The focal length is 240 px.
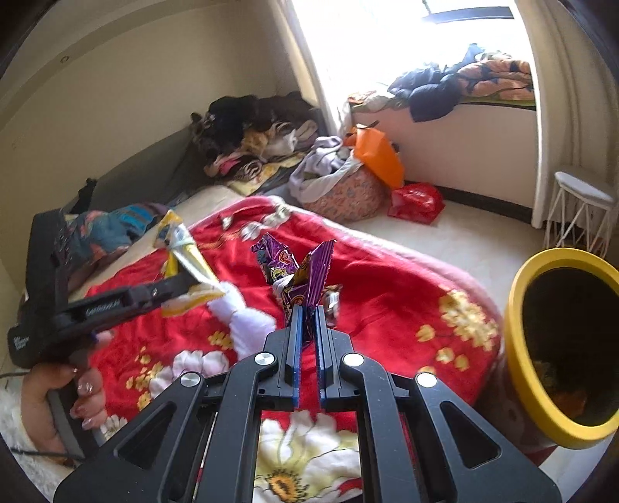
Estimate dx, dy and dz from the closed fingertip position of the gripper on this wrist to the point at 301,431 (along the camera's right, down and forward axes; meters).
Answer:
(-0.007, 0.126, 0.044)

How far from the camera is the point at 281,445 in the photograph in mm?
164

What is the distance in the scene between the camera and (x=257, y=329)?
9.71 inches

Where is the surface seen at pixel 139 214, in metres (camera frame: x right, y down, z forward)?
(-1.135, -0.269, 1.292)

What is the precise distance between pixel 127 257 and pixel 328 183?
1265 millimetres

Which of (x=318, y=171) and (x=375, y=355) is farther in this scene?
(x=318, y=171)

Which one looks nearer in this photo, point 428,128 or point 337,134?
point 428,128

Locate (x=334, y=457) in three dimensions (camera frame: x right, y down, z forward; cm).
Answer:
(2.1, 16.5, 13.9)

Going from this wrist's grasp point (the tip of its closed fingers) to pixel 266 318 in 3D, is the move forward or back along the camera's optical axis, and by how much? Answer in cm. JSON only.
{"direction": "forward", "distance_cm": 11.8}

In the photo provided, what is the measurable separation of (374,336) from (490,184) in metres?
1.378

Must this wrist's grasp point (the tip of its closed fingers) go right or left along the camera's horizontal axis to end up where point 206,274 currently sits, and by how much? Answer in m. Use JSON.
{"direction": "left", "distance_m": 0.096}

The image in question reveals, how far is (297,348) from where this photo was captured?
0.284ft

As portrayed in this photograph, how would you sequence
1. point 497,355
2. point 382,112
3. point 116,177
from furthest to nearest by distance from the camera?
point 116,177 > point 382,112 > point 497,355

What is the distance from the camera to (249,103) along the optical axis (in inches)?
56.66

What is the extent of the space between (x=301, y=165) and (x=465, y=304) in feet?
4.775

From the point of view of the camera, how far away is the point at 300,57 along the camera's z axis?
1388mm

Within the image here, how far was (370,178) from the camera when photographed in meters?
1.392

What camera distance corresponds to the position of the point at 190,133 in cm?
181.2

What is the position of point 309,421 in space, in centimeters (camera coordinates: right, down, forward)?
(0.2, 15.3, 17.9)

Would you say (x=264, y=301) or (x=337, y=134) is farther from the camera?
(x=337, y=134)

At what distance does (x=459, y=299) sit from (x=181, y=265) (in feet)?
0.945

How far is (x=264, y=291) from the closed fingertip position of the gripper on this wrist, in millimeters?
236

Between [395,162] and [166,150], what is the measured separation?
1936 mm

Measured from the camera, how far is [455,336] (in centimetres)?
19.3

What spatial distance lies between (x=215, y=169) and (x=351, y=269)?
5.459 ft

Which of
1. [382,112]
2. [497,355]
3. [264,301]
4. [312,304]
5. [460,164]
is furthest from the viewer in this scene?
[382,112]

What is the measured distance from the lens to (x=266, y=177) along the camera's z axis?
5.460 ft
